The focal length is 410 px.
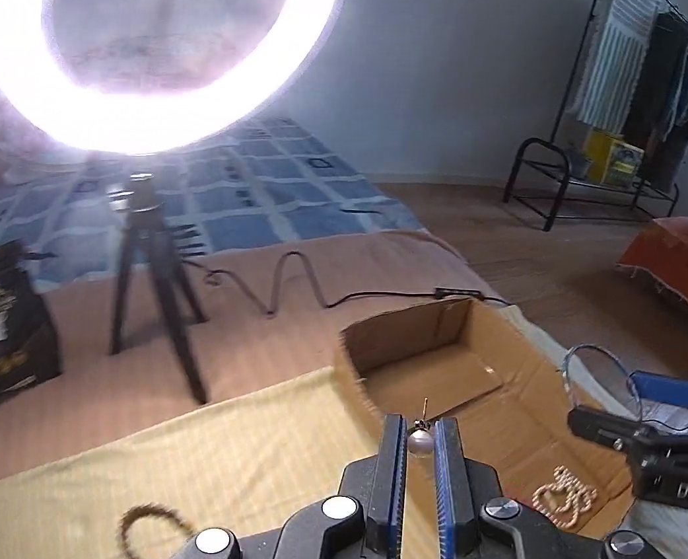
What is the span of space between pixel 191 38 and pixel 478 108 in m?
1.95

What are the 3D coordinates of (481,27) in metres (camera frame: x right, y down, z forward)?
(0.586, -1.233, 1.608)

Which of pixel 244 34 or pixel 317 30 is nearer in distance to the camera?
pixel 244 34

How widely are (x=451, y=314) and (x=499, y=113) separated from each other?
1917 mm

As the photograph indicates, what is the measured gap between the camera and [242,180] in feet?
2.84

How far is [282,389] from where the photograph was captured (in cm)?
36.5

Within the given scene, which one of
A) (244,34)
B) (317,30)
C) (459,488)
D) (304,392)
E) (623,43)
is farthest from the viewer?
(623,43)

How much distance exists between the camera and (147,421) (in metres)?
0.32

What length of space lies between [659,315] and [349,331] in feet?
4.92

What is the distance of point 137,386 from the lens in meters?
0.35

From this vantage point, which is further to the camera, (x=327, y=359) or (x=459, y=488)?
(x=327, y=359)

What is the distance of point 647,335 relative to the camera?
1.10 meters

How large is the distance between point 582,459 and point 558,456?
0.96 inches

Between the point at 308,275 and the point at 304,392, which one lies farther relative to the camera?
the point at 308,275

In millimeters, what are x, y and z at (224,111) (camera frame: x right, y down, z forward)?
(-95, -129, 287)

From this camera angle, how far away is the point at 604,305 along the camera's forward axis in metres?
1.24

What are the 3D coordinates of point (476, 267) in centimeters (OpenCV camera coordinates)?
(44.5, -4.6, 133.2)

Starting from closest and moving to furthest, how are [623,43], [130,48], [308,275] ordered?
[130,48] < [308,275] < [623,43]

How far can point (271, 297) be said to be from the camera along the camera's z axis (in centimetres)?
49.2

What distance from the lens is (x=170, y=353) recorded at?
0.40m

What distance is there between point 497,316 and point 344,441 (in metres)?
0.20

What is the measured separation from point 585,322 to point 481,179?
1.23 meters

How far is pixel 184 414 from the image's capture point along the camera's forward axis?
1.065ft
